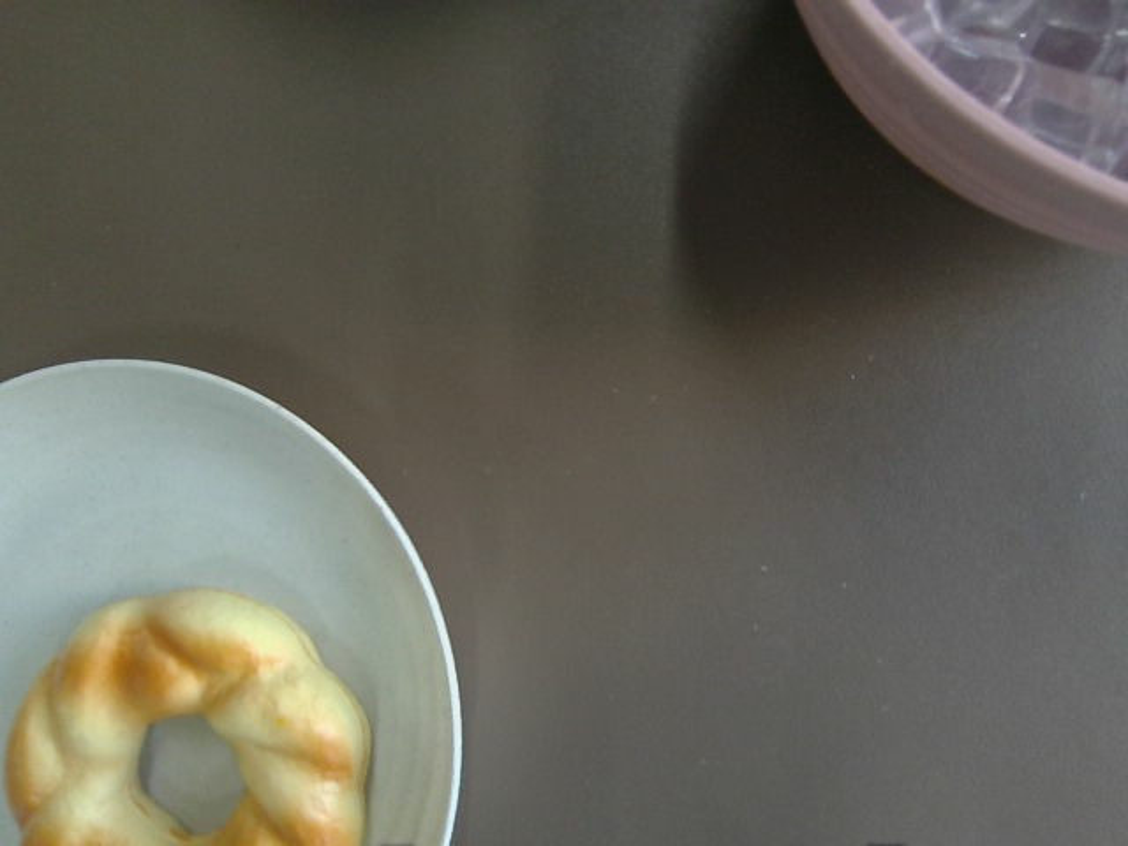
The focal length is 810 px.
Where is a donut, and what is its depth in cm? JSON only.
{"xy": [221, 656], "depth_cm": 22.4}
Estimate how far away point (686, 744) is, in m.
0.226
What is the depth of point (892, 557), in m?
0.221
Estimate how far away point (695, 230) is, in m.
0.234
